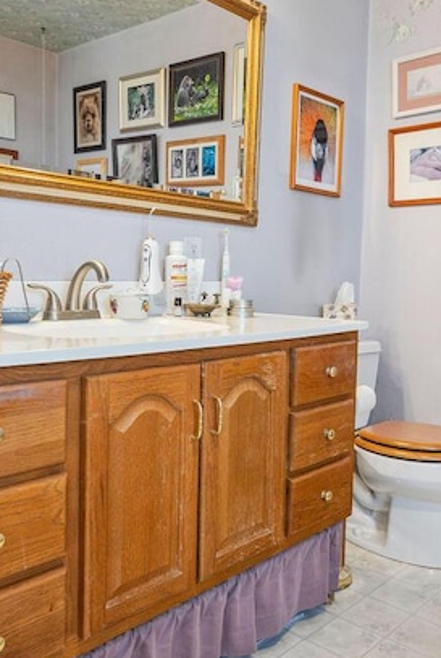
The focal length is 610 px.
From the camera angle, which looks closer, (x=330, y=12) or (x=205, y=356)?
(x=205, y=356)

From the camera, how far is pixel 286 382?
5.31 feet

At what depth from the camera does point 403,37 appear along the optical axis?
2.50 metres

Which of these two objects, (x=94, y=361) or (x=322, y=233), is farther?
(x=322, y=233)

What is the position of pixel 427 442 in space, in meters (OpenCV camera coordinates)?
(0.70, 0.38, 2.01)

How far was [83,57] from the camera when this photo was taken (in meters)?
1.71

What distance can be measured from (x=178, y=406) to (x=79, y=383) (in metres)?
0.26

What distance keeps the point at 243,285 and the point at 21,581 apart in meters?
1.29

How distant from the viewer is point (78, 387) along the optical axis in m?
1.16

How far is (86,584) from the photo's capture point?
1211 millimetres

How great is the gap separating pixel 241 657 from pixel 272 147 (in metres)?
1.67

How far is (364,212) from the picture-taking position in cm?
271

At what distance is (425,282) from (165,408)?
5.27 ft

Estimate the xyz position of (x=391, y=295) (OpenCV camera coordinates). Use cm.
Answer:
(76, -16, 264)

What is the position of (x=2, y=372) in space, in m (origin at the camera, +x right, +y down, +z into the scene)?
(-0.36, 0.07, 1.05)

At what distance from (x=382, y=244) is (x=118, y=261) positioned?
1.33 metres

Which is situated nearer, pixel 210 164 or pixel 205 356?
pixel 205 356

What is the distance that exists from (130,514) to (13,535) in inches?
10.0

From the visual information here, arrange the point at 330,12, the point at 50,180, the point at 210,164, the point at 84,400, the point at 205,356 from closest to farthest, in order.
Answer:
the point at 84,400 < the point at 205,356 < the point at 50,180 < the point at 210,164 < the point at 330,12

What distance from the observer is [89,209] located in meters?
1.75

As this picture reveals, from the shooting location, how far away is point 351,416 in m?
1.84

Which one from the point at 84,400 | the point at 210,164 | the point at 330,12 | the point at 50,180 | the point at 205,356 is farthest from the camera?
the point at 330,12

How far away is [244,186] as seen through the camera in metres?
2.15
